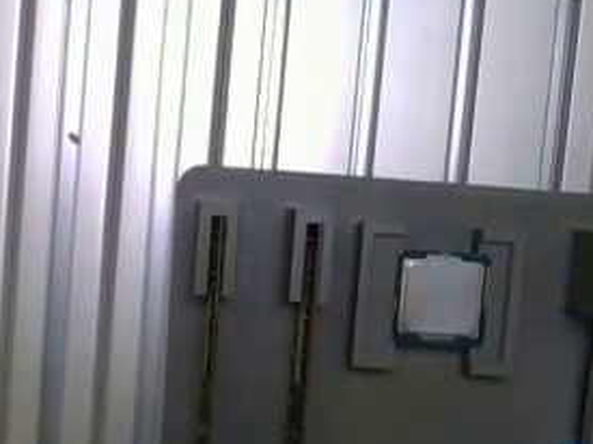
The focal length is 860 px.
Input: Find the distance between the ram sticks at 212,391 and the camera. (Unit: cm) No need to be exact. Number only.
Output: 34
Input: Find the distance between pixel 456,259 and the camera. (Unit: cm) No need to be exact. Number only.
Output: 34
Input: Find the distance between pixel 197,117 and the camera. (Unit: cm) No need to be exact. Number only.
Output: 34
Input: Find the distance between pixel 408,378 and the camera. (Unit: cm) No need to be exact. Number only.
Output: 35
